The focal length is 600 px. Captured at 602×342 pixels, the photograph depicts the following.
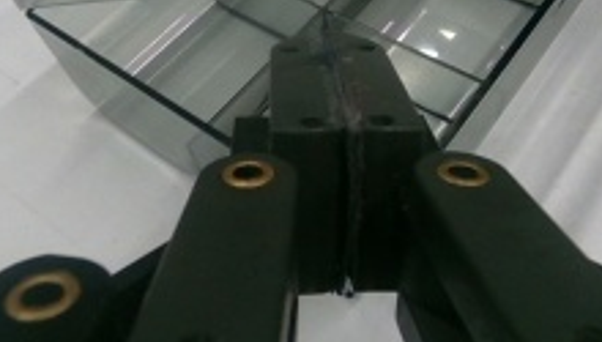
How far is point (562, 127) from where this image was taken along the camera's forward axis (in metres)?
0.181

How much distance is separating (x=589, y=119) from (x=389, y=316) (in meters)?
0.087

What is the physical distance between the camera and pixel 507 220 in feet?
0.230

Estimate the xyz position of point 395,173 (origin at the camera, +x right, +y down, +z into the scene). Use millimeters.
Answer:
(14, 0, 86)

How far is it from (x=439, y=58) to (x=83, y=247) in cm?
12.8

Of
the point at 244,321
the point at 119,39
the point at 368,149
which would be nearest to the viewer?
the point at 244,321

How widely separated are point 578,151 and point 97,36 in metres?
0.157

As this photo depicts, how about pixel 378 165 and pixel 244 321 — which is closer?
pixel 244 321

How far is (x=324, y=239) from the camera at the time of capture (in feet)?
0.295

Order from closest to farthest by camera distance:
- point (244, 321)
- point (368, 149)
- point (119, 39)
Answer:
point (244, 321) < point (368, 149) < point (119, 39)

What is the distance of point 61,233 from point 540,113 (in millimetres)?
151

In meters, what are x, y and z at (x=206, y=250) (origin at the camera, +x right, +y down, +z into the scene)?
(-0.010, 0.008, 0.065)

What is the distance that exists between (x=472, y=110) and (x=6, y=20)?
192 millimetres

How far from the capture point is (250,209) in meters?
0.072

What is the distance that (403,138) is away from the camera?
8.5 centimetres

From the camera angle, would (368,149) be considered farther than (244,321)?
Yes

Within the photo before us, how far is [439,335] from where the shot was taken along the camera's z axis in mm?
79

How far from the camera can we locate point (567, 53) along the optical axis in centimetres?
19.5

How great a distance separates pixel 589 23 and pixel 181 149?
14.3cm

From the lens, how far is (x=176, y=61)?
209 mm

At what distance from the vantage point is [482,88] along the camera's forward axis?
136mm

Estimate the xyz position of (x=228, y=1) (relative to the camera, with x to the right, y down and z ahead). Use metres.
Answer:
(-0.027, -0.064, 0.220)

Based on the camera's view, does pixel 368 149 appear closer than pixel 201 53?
Yes
